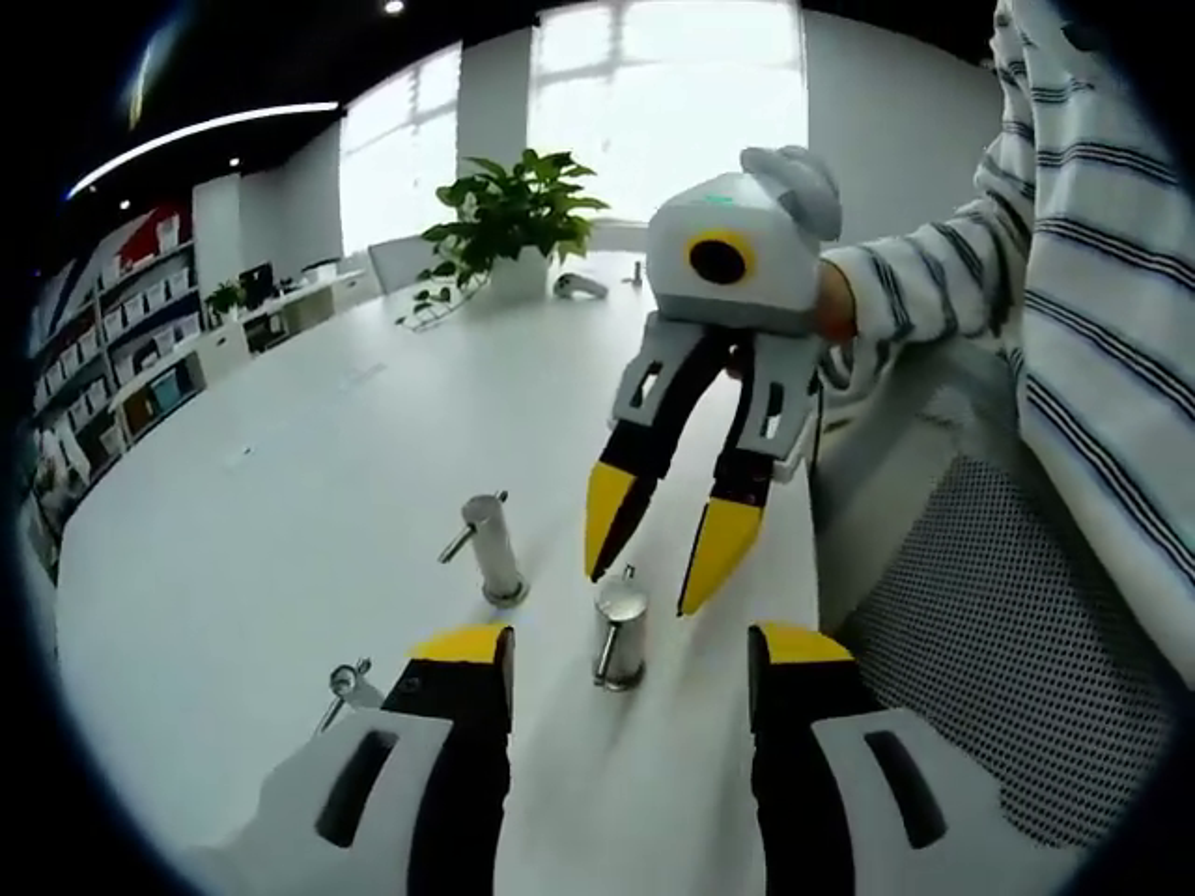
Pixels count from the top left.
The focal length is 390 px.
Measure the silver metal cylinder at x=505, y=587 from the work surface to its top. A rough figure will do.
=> around 7 centimeters
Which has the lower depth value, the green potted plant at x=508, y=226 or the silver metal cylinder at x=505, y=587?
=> the silver metal cylinder
